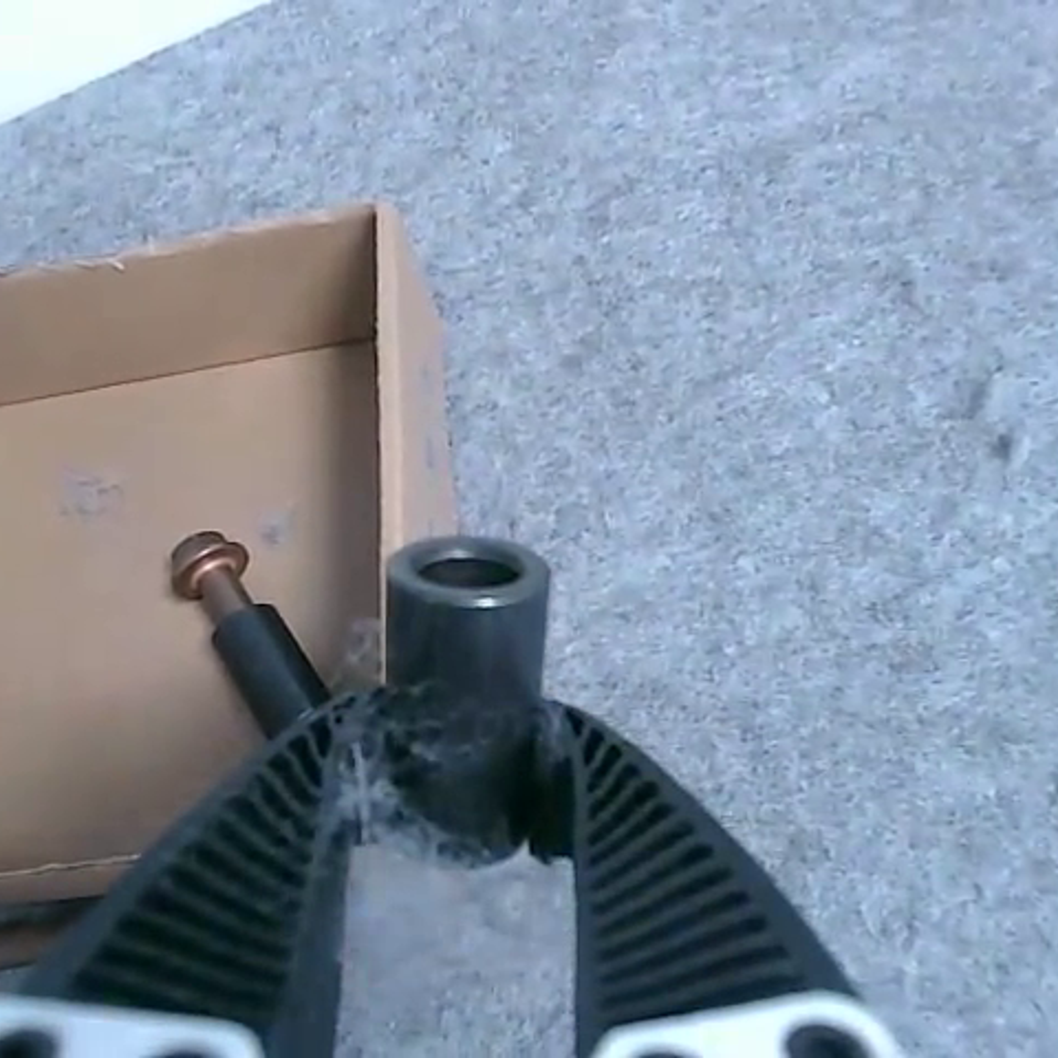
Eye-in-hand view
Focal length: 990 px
Question: How much is the width of the copper bolt at [210, 563] (mm)?
Answer: About 18 mm.

Question: Guess how far the copper bolt at [210, 563] is from the lens. Use mm.
Answer: About 257 mm.

Question: What's the camera's distance to the cardboard box (mm)?
Answer: About 266 mm.

